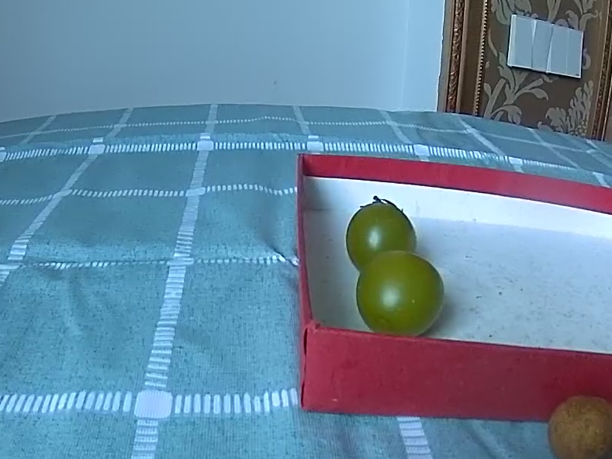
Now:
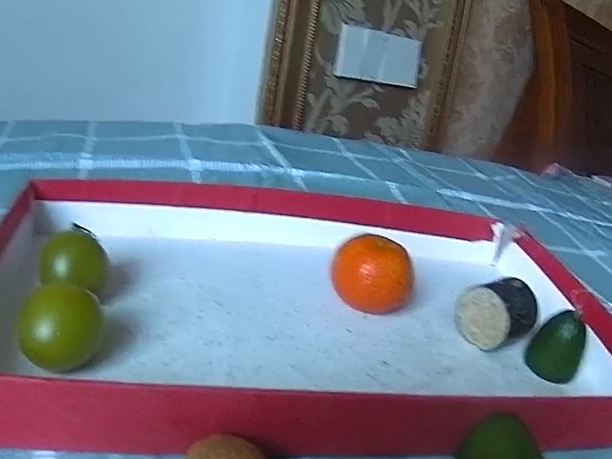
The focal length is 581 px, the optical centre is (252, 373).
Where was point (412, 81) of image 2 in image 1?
[577, 72]
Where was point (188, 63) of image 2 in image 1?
[365, 52]
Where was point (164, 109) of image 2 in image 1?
[345, 98]
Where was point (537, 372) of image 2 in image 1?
out of view
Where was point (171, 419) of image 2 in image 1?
[542, 382]
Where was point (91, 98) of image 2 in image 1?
[273, 85]
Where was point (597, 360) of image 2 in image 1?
out of view
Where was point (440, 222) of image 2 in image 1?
out of view
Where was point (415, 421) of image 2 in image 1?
out of view
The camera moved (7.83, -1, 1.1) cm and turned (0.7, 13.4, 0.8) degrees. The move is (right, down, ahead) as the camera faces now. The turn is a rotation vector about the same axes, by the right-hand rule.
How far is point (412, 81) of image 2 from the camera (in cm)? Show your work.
Match in image 1: (577, 72)
Lens distortion: too large to triangulate
Estimated depth ≈ 88.5 cm
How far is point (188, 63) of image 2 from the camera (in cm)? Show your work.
Match in image 1: (365, 52)
Lens distortion: too large to triangulate
Estimated depth ≈ 78.3 cm
